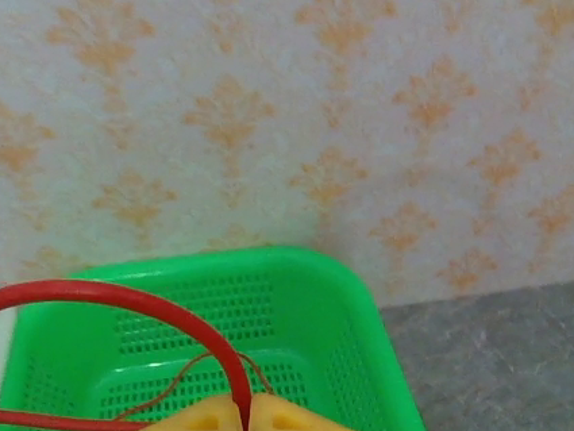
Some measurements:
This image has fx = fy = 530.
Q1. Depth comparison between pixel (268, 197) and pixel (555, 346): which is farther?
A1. Pixel (555, 346)

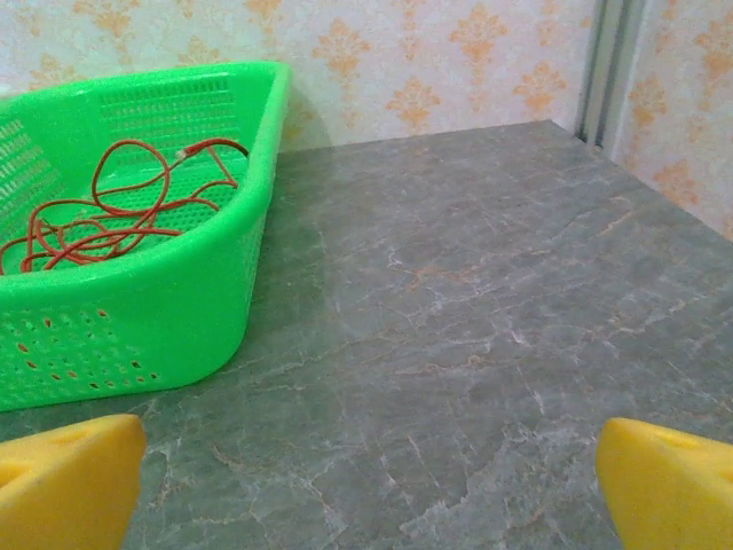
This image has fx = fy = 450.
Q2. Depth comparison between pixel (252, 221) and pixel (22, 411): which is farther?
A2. Pixel (22, 411)

